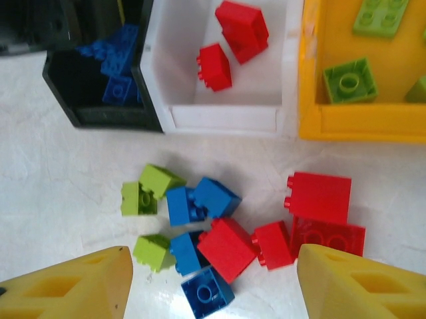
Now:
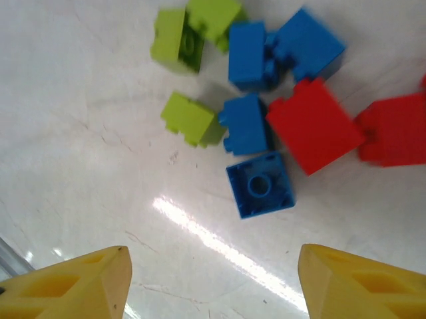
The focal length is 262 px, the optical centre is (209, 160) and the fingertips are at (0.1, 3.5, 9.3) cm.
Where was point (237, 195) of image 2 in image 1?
[191, 304]
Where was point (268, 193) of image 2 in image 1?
[210, 299]
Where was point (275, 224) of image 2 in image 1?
out of view
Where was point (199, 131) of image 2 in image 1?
[159, 261]
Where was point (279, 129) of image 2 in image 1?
[206, 254]
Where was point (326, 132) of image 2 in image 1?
[232, 253]
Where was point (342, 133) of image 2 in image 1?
[241, 252]
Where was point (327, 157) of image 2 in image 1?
[237, 270]
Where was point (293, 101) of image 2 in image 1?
[211, 233]
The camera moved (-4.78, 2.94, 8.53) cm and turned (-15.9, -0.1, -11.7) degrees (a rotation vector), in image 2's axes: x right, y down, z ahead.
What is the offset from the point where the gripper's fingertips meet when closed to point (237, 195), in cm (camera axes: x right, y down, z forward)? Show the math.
In image 1: (191, 304)
Lens distortion: small
Corrected for the turn = (191, 304) rotated by (15.9, 0.1, 11.7) degrees = (174, 215)
Disparity in x = 174 - 237 = -63 px
Pixels from centre = 174 - 209 = -35 px
Depth = (focal length * move right - pixels from centre * move ahead) / disparity = (262 * (-4.78) - (-35) * 8.53) / (-63) = (-1252.36 - (-298.55)) / (-63) = -953.81 / (-63) = 15.1 cm
Right of the camera = (x - centre x) * depth / focal length = (237 - 209) * 15.1 / 262 = 1.6 cm
Down from the camera = (y - centre y) * depth / focal length = (195 - 160) * 15.1 / 262 = 2.0 cm
Offset = (right, down, depth) - fingertips = (1.6, 2.0, 15.1) - (0.1, 3.5, 9.3) = (1.5, -1.5, 5.8) cm
Between the fingers? no
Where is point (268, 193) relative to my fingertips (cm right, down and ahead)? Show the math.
In image 1: (210, 299)
Lens distortion: small
Corrected for the turn = (210, 299) rotated by (15.9, 0.1, 11.7) degrees = (192, 214)
Disparity in x = 192 - 268 = -76 px
Pixels from centre = 192 - 209 = -17 px
Depth = (focal length * move right - pixels from centre * move ahead) / disparity = (262 * (-4.78) - (-17) * 8.53) / (-76) = (-1252.36 - (-145.01)) / (-76) = -1107.35 / (-76) = 14.6 cm
Right of the camera = (x - centre x) * depth / focal length = (268 - 209) * 14.6 / 262 = 3.3 cm
Down from the camera = (y - centre y) * depth / focal length = (193 - 160) * 14.6 / 262 = 1.8 cm
Offset = (right, down, depth) - fingertips = (3.3, 1.8, 14.6) - (0.1, 3.5, 9.3) = (3.2, -1.7, 5.3) cm
Between the fingers? no
